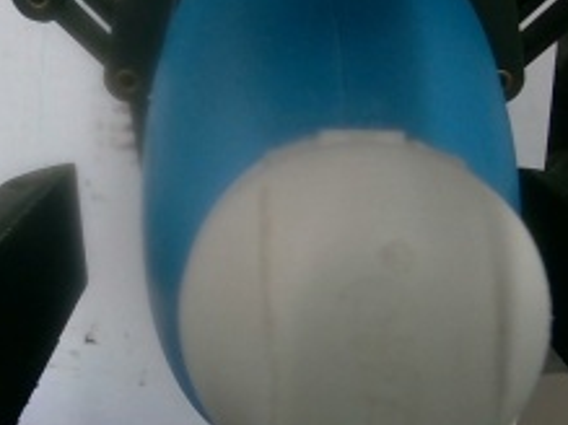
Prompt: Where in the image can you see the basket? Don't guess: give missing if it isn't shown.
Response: missing

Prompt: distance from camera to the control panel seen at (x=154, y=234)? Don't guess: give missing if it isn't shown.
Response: missing

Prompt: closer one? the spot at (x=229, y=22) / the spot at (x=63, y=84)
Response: Going with the spot at (x=229, y=22).

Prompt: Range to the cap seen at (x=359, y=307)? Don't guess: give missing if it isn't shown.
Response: The camera is 1.8 in from the cap seen at (x=359, y=307).

